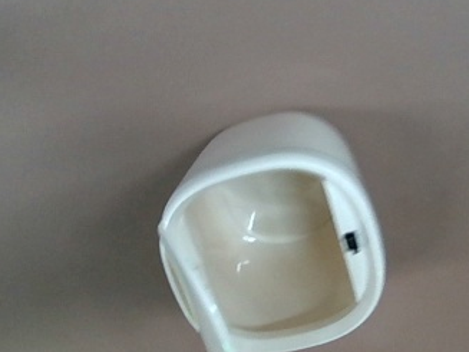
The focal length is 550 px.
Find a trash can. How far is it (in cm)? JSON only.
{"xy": [289, 242], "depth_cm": 43.0}
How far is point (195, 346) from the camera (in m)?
0.52
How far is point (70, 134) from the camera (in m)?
0.44
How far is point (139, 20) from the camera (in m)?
0.41
